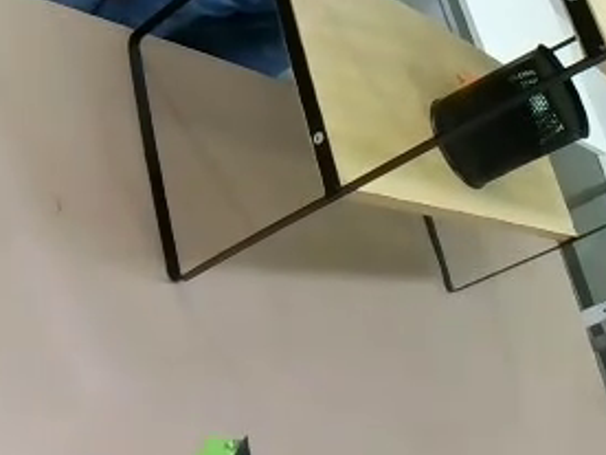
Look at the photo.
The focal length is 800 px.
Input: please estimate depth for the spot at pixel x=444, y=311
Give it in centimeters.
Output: Approximately 84.4 cm.
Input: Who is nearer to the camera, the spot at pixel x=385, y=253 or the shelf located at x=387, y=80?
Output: The shelf located at x=387, y=80.
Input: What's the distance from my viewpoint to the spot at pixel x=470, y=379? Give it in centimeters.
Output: Approximately 83.2 cm.
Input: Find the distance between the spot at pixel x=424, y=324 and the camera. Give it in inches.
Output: Approximately 31.6 in.
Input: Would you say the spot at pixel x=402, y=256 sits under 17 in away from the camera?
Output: No.
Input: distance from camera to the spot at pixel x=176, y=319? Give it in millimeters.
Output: Approximately 557 mm.
